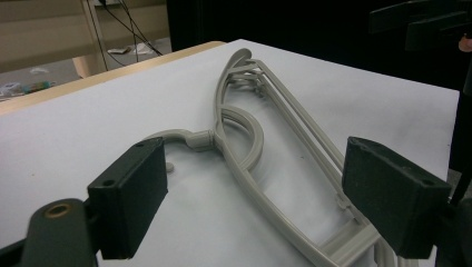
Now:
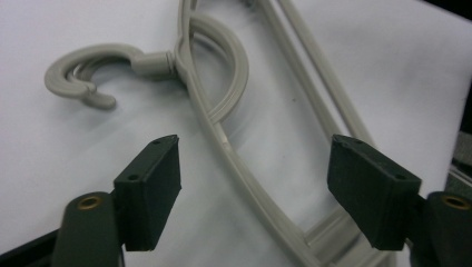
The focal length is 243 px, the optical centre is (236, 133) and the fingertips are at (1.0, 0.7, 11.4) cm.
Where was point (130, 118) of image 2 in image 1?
[184, 177]
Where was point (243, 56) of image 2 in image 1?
[258, 127]
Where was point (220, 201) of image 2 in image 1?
[251, 230]
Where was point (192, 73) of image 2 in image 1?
[225, 141]
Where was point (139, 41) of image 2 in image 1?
[188, 127]
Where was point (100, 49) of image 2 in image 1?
[164, 133]
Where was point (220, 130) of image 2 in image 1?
[249, 175]
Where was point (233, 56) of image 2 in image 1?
[252, 128]
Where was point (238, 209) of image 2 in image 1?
[267, 234]
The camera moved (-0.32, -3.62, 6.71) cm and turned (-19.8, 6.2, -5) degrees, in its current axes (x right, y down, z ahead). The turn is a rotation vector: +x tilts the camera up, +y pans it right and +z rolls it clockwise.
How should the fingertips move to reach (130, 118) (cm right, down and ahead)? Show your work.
Match in image 1: (184, 177)
Lens distortion: small
Without the rotation = (184, 177) rotated by (19.8, -6.2, 5) degrees = (155, 86)
Shift in y = 86 − 118 = -32 px
Pixels from centre = 86 − 133 = -47 px
Depth = (focal length × move down − pixels from centre × move ahead) / shift = (243 × (-3.62) − (-47) × 6.71) / (-32) = (-879.66 − (-315.37)) / (-32) = -564.29 / (-32) = 17.6 cm
Right of the camera = (x − centre x) × depth / focal length = (130 − 236) × 17.6 / 243 = -7.7 cm
Down from the camera = (y − centre y) × depth / focal length = (118 − 133) × 17.6 / 243 = -1.1 cm
From the fingertips = (right, down, depth) − fingertips = (-7.7, -1.1, 17.6) − (1.0, 0.7, 11.4) = (-8.7, -1.8, 6.2) cm
Between the fingers? no
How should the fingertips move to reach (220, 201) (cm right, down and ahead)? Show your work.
Match in image 1: (251, 230)
Lens distortion: small
Without the rotation = (251, 230) rotated by (19.8, -6.2, 5) degrees = (220, 141)
Shift in y = 141 − 201 = -60 px
Pixels from centre = 141 − 133 = 8 px
Depth = (focal length × move down − pixels from centre × move ahead) / shift = (243 × (-3.62) − 8 × 6.71) / (-60) = (-879.66 − 53.68) / (-60) = -933.34 / (-60) = 15.6 cm
Right of the camera = (x − centre x) × depth / focal length = (220 − 236) × 15.6 / 243 = -1.0 cm
Down from the camera = (y − centre y) × depth / focal length = (201 − 133) × 15.6 / 243 = 4.4 cm
From the fingertips = (right, down, depth) − fingertips = (-1.0, 4.4, 15.6) − (1.0, 0.7, 11.4) = (-2.0, 3.7, 4.2) cm
Between the fingers? no
